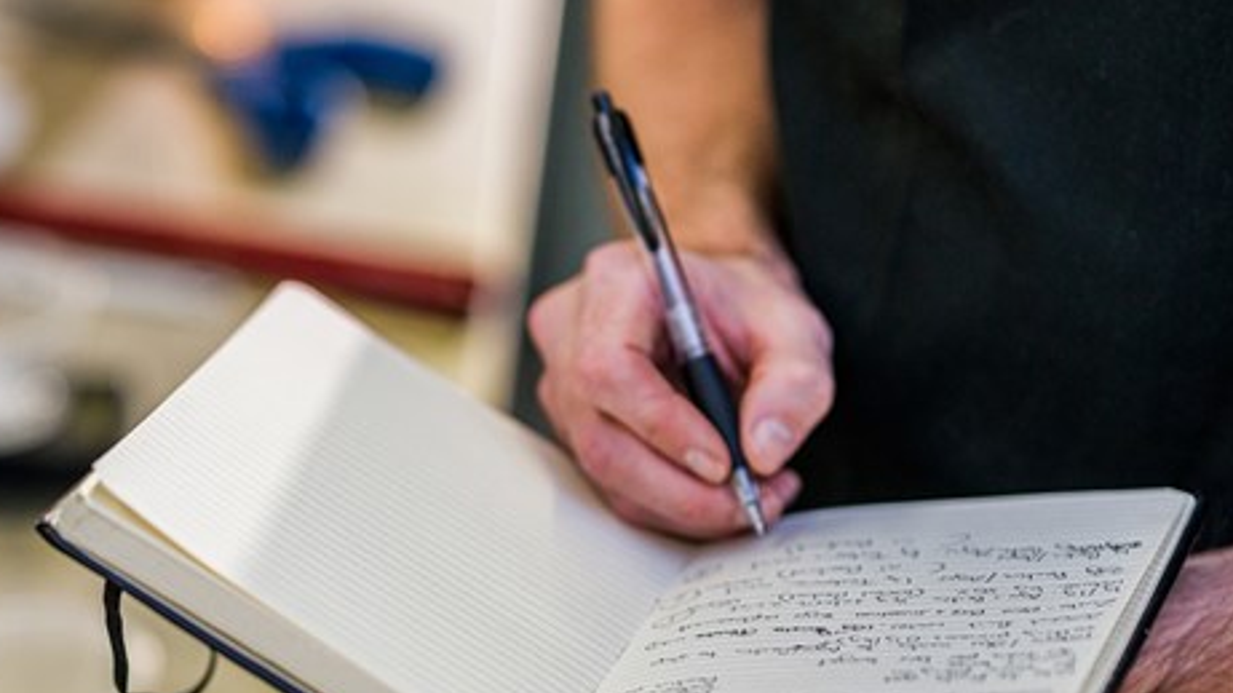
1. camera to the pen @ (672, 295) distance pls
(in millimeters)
925 mm
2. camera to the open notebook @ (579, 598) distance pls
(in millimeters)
874 mm
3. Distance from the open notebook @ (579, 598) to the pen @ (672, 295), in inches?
4.0 in
